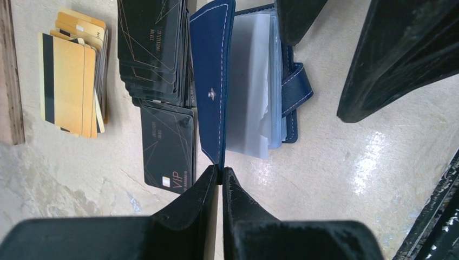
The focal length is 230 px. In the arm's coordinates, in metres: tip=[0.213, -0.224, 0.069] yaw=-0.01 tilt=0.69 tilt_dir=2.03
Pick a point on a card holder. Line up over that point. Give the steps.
Card holder: pixel (212, 20)
Where the gripper would land: (235, 155)
Error right in the image ≈ -0.003 m
Error up in the image ≈ 0.087 m
Image right, in the arm's axes = (cos(yaw), sin(yaw)) = (cos(-0.01), sin(-0.01)) = (1.000, -0.010)
Image up, in the arm's axes = (-sin(yaw), cos(yaw)) = (0.010, 1.000)
Move = error right × image right + error up × image up = -0.003 × (1.000, -0.010) + 0.087 × (0.010, 1.000) = (-0.002, 0.087) m
Target = tip + move = (0.213, -0.224) + (-0.002, 0.087) = (0.211, -0.137) m
Distance to move = √((-0.002)² + 0.087²) = 0.087 m
Lined up already (within 0.02 m)? 0.087 ≥ 0.02, so no
